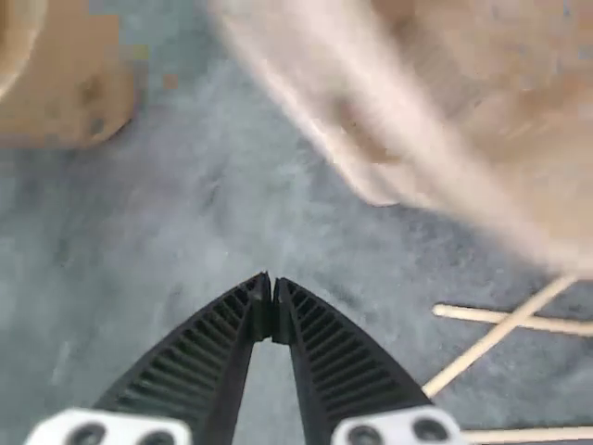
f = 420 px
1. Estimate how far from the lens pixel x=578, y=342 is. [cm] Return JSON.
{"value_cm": 21.0}
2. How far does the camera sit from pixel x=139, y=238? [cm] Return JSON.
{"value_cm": 22.0}
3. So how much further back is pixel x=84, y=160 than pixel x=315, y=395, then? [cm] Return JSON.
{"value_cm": 13.7}
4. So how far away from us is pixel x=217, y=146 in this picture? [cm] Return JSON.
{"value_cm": 21.5}
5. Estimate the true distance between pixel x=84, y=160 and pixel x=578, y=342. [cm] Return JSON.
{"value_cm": 26.8}
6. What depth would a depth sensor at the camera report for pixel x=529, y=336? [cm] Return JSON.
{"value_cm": 21.1}
